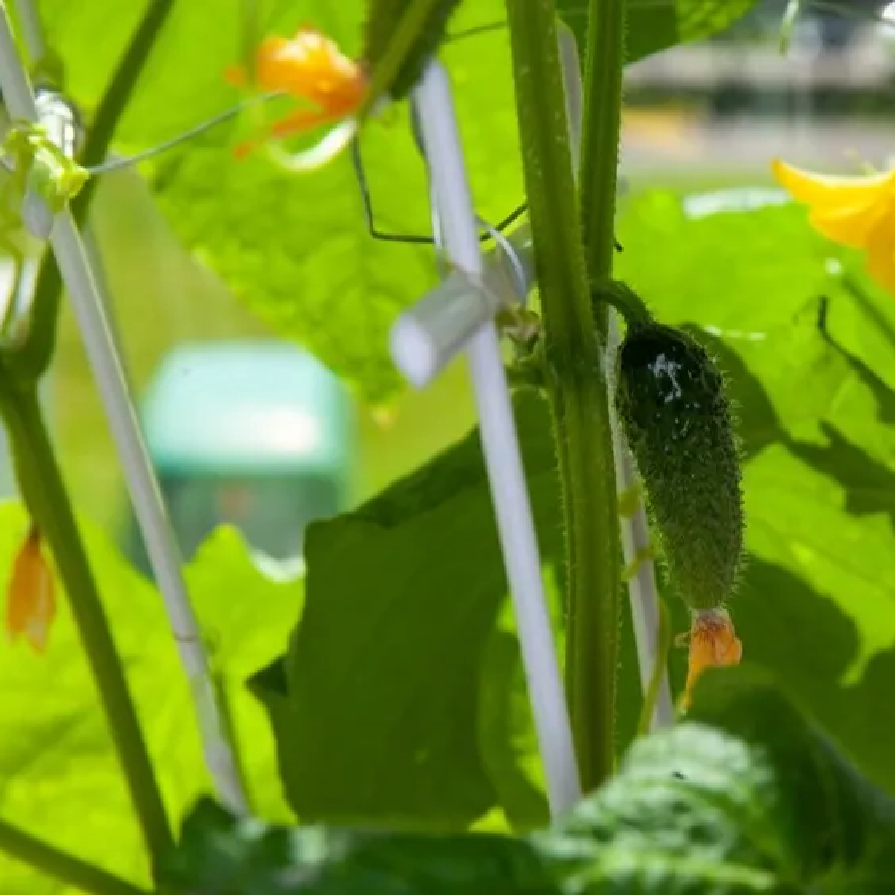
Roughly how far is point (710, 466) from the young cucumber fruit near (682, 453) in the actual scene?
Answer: ~0.7 cm
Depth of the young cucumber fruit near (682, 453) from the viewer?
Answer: ~48.8 cm
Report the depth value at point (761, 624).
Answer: ~64.9 cm
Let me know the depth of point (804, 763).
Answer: ~44.7 cm
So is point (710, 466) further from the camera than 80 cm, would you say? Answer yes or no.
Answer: no
